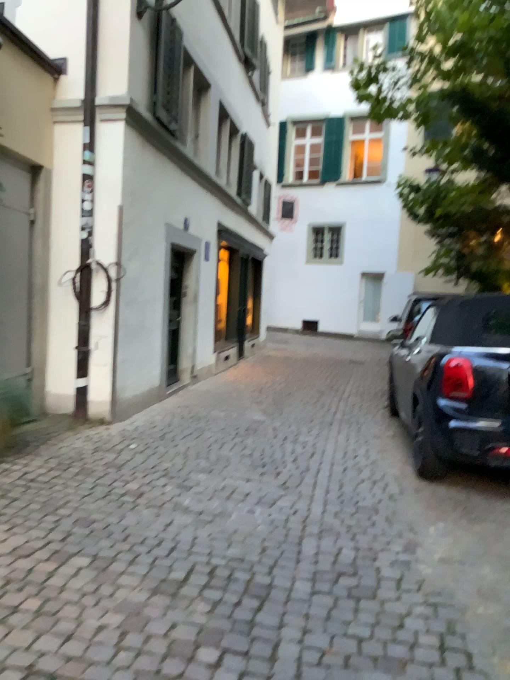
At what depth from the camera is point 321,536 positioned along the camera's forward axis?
10.3 ft

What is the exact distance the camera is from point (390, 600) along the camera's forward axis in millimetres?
2486

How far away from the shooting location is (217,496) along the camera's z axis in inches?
143

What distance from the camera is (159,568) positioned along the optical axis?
2.64 m

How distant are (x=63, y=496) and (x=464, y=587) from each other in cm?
228

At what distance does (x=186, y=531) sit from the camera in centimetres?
307

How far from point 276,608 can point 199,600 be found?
33 cm

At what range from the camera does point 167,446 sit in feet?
15.3

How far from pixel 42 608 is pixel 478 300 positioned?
352cm

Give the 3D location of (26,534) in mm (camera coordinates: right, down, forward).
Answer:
(-1165, 1031, 2887)

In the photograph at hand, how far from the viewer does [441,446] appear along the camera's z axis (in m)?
3.89

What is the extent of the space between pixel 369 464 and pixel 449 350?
1.17m

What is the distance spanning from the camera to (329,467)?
14.6ft

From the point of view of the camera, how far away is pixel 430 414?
3.96 meters

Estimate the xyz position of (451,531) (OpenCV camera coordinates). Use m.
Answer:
(1.15, 1.15, 3.27)

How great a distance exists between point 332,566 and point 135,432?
2.63 m

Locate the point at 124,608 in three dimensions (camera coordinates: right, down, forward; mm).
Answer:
(-525, 1122, 2293)
